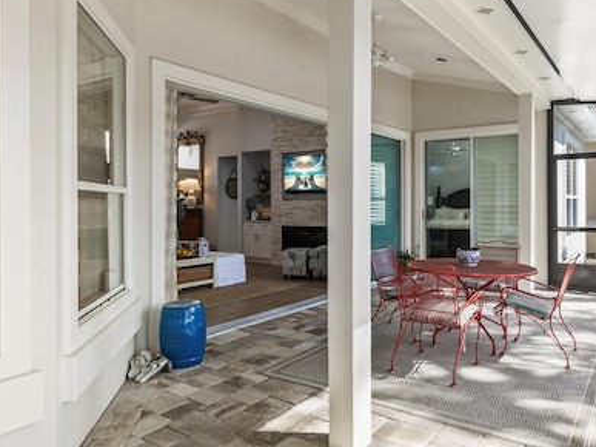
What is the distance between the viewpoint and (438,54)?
5661 millimetres

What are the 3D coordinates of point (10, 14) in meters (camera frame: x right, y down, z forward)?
(-1.21, -0.90, 2.19)

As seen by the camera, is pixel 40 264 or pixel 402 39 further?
pixel 402 39

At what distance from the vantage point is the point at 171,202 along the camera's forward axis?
4.32 metres

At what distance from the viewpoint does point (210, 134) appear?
11503mm

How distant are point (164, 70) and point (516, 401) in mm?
3552

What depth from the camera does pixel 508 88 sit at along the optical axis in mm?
5854

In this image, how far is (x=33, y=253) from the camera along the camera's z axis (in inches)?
90.8

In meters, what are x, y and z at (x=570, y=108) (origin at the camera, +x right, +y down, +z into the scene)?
(4.08, -1.72, 6.44)

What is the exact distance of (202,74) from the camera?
4139 millimetres

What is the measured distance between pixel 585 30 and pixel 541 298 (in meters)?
2.30

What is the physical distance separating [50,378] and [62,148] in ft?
3.52

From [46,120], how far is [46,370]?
1.14m

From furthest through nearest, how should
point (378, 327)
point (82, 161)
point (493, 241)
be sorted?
1. point (493, 241)
2. point (378, 327)
3. point (82, 161)

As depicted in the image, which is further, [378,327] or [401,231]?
[401,231]

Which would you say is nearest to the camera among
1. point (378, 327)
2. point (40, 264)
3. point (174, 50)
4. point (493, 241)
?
point (40, 264)

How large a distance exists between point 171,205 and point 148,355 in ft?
4.15

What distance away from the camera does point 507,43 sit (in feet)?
13.5

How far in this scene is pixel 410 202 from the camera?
732cm

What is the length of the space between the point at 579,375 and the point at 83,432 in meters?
3.30

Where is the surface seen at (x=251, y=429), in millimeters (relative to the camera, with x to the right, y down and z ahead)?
(-244, 1173, 2785)

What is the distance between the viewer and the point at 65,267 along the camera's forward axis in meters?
2.47

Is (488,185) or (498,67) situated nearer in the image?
(498,67)
